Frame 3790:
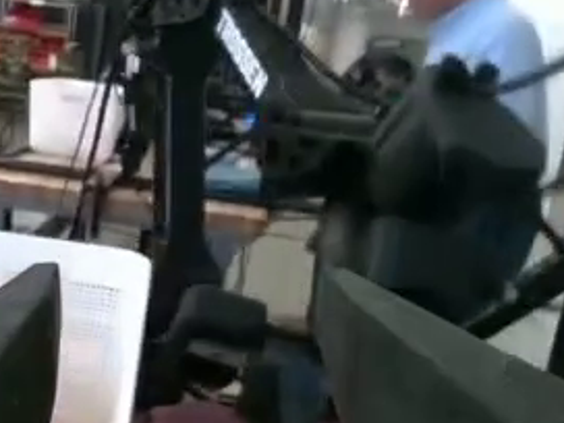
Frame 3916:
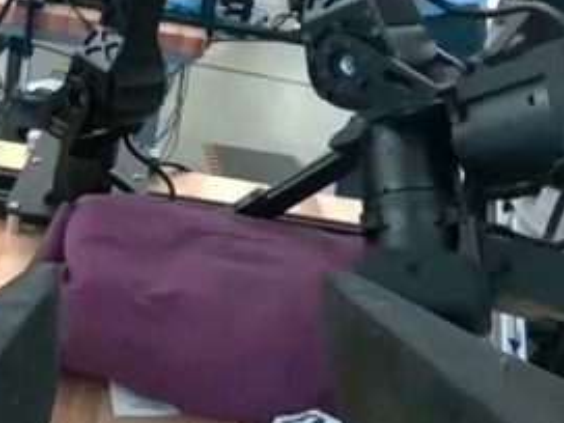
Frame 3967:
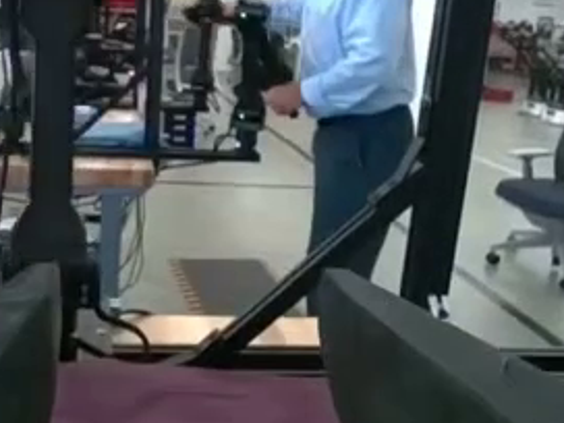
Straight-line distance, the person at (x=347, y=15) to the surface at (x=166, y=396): 1545 mm.
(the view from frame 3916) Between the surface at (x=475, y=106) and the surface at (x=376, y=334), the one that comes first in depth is the surface at (x=376, y=334).
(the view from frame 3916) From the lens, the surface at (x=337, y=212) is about 787 mm away.
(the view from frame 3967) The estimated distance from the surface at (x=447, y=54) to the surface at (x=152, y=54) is 1321 mm.
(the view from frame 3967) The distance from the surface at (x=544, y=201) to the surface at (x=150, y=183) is 2854 mm.
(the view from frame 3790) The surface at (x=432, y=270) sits 326 mm from the camera.
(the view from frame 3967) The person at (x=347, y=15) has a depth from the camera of 1909 mm.
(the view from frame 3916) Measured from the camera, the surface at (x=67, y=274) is 444 mm away.
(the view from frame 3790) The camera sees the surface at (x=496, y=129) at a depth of 373 mm.
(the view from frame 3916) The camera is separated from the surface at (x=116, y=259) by 466 mm.
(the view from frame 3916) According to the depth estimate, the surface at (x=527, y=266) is 398 mm from the camera.
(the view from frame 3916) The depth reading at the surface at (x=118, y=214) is 520 mm.
